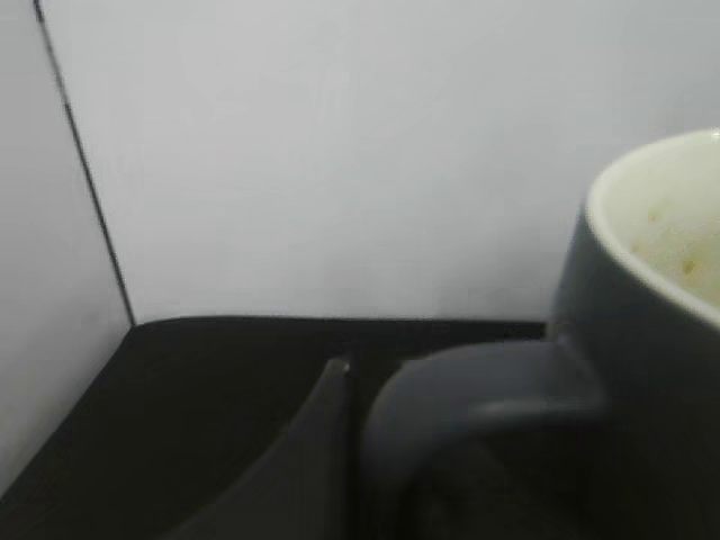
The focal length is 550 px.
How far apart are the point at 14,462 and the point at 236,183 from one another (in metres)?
0.205

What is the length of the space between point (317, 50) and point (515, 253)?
0.605 ft

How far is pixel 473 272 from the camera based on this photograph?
387 millimetres

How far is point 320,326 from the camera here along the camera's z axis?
1.282 ft

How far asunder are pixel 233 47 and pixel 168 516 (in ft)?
0.848

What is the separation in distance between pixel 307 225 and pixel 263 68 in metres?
0.108

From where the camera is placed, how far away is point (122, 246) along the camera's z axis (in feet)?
1.341

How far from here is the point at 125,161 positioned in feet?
1.236

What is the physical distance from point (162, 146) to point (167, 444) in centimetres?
19.0

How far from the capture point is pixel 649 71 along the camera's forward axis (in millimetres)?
314

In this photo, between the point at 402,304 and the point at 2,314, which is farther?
the point at 402,304

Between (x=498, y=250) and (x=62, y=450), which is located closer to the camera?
(x=62, y=450)

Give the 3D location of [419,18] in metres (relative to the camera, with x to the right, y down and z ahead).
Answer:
(0.033, -0.132, 0.315)

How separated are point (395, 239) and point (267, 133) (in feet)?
0.366

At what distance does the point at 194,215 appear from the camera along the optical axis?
395mm

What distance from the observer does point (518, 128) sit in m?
0.337

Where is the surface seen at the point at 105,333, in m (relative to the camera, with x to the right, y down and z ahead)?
(-0.177, 0.057, 0.387)

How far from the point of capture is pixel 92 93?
1.174ft

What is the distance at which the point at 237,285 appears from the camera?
1.369 feet

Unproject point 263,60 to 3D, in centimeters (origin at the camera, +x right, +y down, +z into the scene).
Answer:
(-5.9, -11.6, 33.7)

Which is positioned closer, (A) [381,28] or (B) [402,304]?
(A) [381,28]
